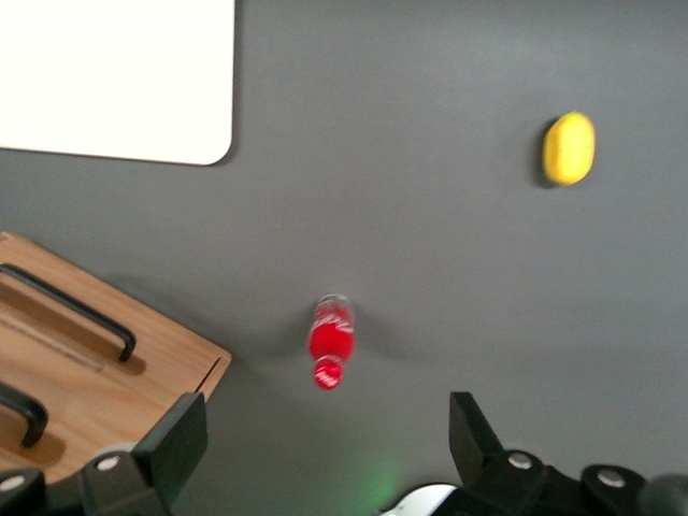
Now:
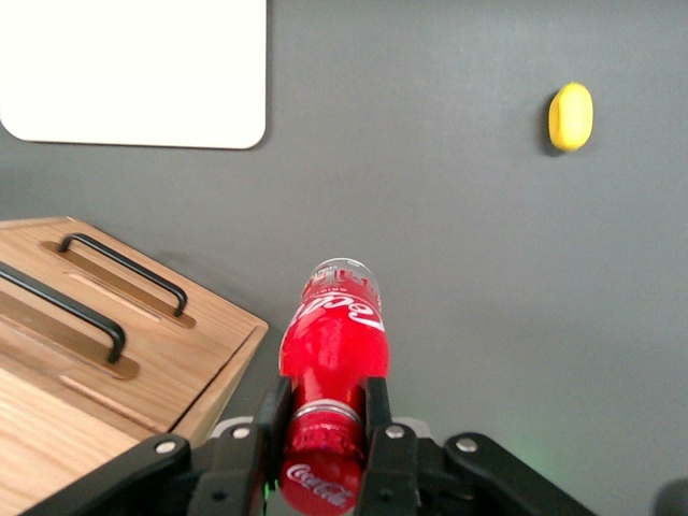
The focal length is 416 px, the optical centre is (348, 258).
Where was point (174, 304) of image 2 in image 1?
[121, 346]
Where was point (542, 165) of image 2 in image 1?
[536, 197]
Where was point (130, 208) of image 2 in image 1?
[77, 224]
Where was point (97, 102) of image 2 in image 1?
[36, 103]
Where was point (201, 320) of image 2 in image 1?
[153, 361]
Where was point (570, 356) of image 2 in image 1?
[551, 395]
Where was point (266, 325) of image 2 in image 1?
[229, 356]
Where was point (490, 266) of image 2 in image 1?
[473, 301]
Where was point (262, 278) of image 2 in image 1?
[226, 306]
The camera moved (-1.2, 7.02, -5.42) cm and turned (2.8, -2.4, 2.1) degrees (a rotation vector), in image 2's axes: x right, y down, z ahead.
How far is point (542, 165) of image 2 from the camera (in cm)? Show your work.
Same point in image 1: (536, 197)
Lens distortion: small
Without the rotation = (536, 197) rotated by (-2.8, 2.4, -2.1) degrees = (554, 209)
Disparity in y = 209 - 165 = 44 px
Pixels from centre = 209 - 258 = -49 px
Depth = (focal length · move down - pixels from centre · move ahead) / disparity = (416 · 7.02 - (-49) · (-5.42)) / 44 = (2920.32 - 265.58) / 44 = 2654.74 / 44 = 60.3 cm
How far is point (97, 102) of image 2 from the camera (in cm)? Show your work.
Same point in image 1: (36, 103)
Lens distortion: small
Without the rotation = (36, 103) rotated by (-2.8, 2.4, -2.1) degrees = (62, 141)
Disparity in y = 141 - 102 = 39 px
Pixels from centre = 141 - 258 = -117 px
Depth = (focal length · move down - pixels from centre · move ahead) / disparity = (416 · 7.02 - (-117) · (-5.42)) / 39 = (2920.32 - 634.14) / 39 = 2286.18 / 39 = 58.6 cm
